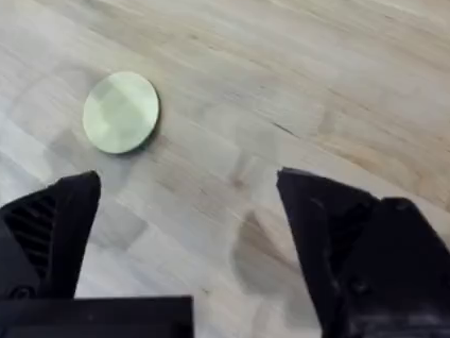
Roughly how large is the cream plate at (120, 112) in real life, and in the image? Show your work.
Actual span ≈ 11.6 cm
Edges: (102, 151), (140, 74)
Apparent span = √((140 - 102)² + (151 - 74)²) = 86 px
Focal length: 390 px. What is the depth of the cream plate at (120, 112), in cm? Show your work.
Distance = focal length × actual span / apparent span = 390 × 11.6 / 86 = 52.6 cm
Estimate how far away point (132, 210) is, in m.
0.503
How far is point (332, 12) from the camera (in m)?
0.470
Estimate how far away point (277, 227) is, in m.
0.440
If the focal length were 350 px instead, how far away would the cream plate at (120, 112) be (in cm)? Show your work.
Distance = focal length × actual span / apparent span = 350 × 11.6 / 86 = 47.2 cm
